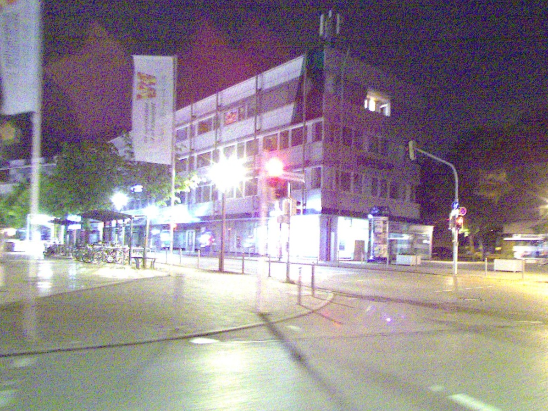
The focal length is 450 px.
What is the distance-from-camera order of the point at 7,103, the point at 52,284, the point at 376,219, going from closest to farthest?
1. the point at 7,103
2. the point at 52,284
3. the point at 376,219

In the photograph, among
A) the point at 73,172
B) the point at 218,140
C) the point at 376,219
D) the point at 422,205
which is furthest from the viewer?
the point at 422,205

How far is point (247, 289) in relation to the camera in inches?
509

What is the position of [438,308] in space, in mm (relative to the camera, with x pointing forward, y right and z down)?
(10639, 3991, 2389)

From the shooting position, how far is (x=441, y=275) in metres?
20.7

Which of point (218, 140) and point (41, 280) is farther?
point (218, 140)

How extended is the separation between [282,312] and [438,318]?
3.30 metres

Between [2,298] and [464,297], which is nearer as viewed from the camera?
[2,298]

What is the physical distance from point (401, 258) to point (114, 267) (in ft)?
65.9

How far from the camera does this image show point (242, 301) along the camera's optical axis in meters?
10.8

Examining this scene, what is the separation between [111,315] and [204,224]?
42198mm

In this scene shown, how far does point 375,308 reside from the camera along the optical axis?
10.3 m

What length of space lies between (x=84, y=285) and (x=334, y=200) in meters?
24.8

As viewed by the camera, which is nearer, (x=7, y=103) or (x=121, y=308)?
(x=121, y=308)

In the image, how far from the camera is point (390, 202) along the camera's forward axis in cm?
4019

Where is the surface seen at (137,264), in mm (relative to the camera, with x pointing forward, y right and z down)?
(20072, -5952, 2520)

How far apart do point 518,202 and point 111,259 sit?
1350 inches

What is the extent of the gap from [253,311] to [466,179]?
129ft

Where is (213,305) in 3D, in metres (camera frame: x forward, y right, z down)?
(9.82, -1.32, 2.11)

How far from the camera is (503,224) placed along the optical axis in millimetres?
47792

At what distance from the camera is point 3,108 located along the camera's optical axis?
1093cm

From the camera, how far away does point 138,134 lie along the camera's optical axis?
17.1 metres

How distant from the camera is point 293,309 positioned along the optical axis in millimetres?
9779
